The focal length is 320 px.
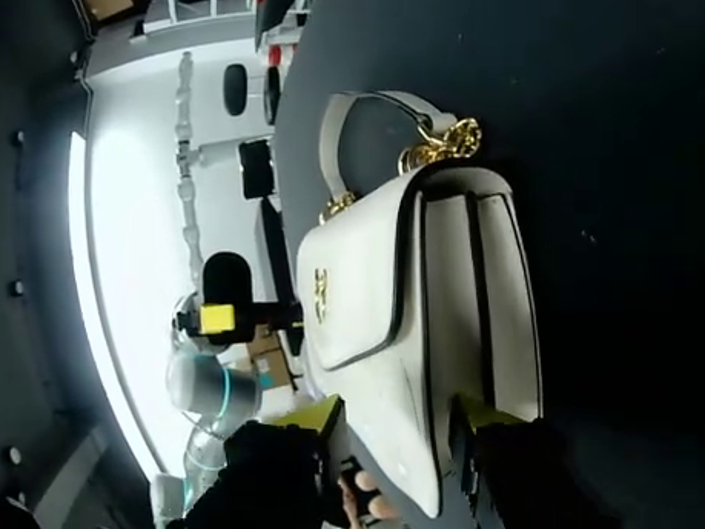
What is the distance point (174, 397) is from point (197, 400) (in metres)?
0.04

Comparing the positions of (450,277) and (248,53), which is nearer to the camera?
(450,277)

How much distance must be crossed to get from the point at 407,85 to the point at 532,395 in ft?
0.55

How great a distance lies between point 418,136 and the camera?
0.539 feet

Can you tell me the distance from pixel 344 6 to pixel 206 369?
1.695ft

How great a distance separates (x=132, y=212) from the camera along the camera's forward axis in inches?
98.25

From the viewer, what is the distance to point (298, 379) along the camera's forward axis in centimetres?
268.2

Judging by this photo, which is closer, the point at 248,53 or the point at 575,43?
the point at 575,43

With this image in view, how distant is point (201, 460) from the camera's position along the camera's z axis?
0.44m

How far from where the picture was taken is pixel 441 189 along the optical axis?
10.8 centimetres

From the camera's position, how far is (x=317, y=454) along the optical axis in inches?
3.05

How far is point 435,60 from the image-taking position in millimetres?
136

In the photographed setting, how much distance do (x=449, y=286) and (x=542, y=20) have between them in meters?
0.10

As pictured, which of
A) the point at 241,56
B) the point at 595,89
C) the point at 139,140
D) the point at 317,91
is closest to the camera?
the point at 595,89

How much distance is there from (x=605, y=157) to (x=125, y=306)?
10.898ft

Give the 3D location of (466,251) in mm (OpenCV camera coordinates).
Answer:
(38, -5, 106)

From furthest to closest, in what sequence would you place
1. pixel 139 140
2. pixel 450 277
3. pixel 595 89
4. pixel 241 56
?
pixel 241 56, pixel 139 140, pixel 450 277, pixel 595 89

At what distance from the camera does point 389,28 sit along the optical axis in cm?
16.7

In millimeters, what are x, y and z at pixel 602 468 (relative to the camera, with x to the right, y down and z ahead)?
(93, 79, 78)

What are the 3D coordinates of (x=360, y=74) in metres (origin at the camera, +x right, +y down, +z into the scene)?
(0.002, -0.145, 0.219)

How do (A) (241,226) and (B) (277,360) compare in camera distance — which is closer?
(B) (277,360)

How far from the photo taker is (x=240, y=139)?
1.97m

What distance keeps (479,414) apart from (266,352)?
2615 mm
